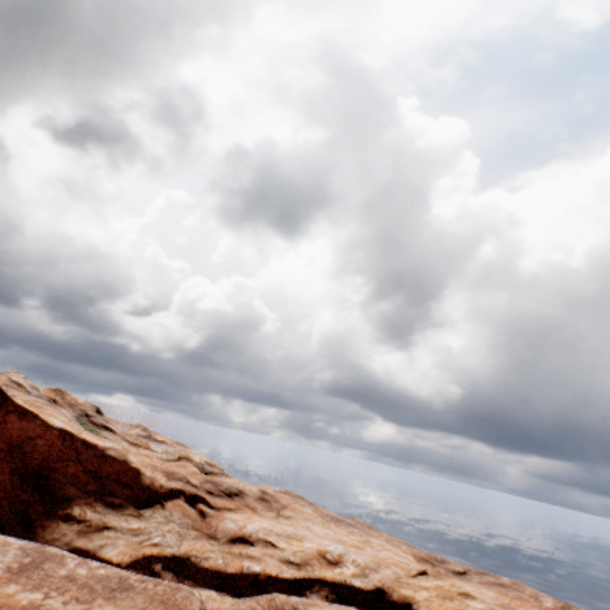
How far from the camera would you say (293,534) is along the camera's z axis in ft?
125

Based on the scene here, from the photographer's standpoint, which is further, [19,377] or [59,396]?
[59,396]

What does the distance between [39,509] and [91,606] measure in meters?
15.8

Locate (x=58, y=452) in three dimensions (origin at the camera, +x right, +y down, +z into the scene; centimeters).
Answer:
(-1722, 1040, 3180)

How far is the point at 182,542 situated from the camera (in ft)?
105

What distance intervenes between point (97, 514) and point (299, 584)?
13.9 meters

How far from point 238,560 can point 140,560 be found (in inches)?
232

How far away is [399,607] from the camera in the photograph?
28900 millimetres

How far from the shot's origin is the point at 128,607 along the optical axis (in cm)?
1640

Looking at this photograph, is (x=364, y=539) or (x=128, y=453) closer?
(x=128, y=453)

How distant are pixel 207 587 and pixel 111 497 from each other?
10.6 metres

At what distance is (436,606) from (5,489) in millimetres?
27039

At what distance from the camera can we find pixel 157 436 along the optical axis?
55.1 metres

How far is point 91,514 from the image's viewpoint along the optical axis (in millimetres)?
30156

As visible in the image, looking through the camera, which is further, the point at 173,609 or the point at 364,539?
the point at 364,539

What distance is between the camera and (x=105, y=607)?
16076 mm

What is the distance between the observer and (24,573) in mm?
16693

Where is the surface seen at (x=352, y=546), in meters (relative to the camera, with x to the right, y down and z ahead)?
(3.66, 20.30, 40.78)

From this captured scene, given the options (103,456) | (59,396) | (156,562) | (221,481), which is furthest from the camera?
(59,396)

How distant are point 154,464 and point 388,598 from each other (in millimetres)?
20796

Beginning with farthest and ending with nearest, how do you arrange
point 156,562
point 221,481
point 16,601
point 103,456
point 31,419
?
1. point 221,481
2. point 103,456
3. point 31,419
4. point 156,562
5. point 16,601

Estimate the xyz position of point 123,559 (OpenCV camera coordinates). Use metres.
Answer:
(-10.87, 15.34, 27.38)

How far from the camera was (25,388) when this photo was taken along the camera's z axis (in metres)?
42.7
